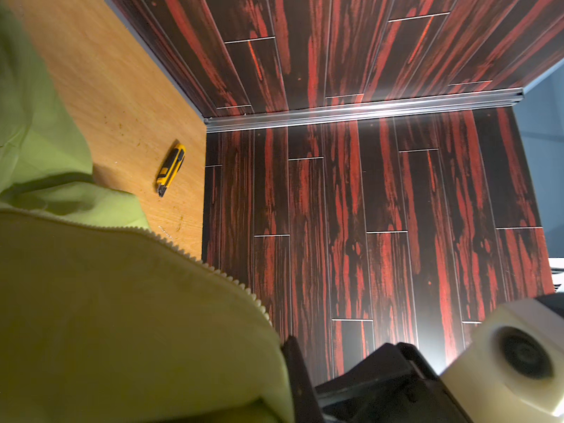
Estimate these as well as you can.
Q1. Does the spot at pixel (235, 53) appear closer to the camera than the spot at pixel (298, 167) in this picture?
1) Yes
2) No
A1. 1

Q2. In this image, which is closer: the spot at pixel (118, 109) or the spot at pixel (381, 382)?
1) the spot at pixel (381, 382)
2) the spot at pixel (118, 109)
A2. 1

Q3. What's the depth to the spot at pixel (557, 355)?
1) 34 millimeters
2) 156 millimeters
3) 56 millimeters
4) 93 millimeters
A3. 4

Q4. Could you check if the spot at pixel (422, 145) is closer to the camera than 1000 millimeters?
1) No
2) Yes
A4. 2

